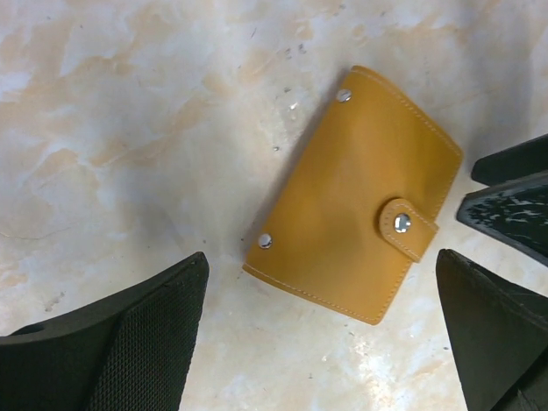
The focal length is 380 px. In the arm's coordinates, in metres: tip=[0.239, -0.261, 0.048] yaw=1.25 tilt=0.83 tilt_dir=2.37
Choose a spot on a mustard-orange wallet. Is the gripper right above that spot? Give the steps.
Mustard-orange wallet: pixel (350, 228)
Spot straight below the gripper: (301, 246)
Offset right in the image ≈ 0.023 m
Offset up in the image ≈ 0.007 m
Image right, in the arm's axes = (cos(yaw), sin(yaw)) = (cos(1.25), sin(1.25)) = (0.315, 0.949)
Image up, in the arm's axes = (-sin(yaw), cos(yaw)) = (-0.949, 0.315)
Move = offset right × image right + offset up × image up = 0.023 × (0.315, 0.949) + 0.007 × (-0.949, 0.315) = (0.001, 0.024) m
Target = tip + move = (0.239, -0.261) + (0.001, 0.024) = (0.240, -0.237) m
Distance to move = √(0.001² + 0.024²) = 0.024 m
Lined up (within 0.02 m)? 0.024 ≥ 0.02, so no
